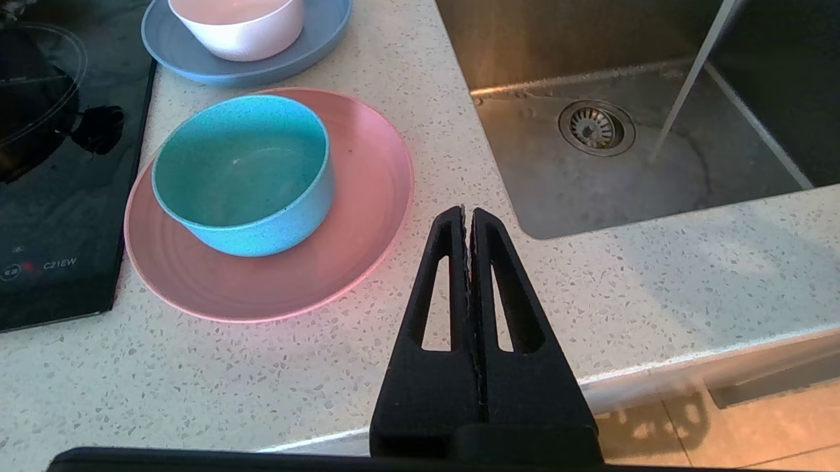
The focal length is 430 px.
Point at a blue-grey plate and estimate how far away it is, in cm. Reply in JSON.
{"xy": [173, 46], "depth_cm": 39.6}
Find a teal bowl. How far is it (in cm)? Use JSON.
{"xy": [243, 179], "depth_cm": 32.7}
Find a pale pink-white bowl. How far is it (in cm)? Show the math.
Position in the image: (246, 30)
Edges: (189, 30), (301, 30)
Size in pixels = 301 - 189 = 112 px
True size ~ 9.6 cm
Depth = focal length * true size / size in pixels = 430 * 9.6 / 112 = 36.9 cm
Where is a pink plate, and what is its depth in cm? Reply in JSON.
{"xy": [226, 287], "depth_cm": 29.3}
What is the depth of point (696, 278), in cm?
29.6
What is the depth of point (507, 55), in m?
0.655
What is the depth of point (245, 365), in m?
0.269
